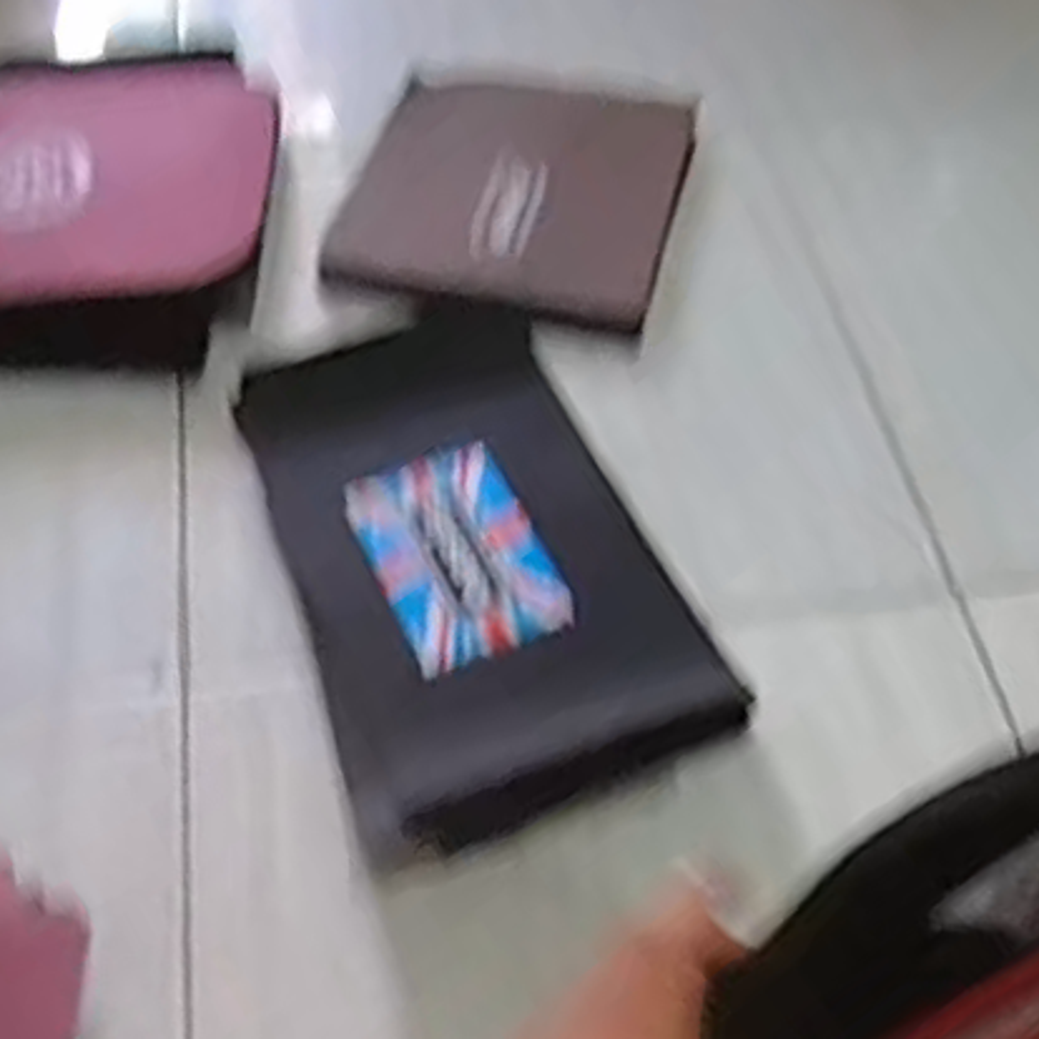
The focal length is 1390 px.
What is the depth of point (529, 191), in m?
0.890
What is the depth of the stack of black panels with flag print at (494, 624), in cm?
73.5
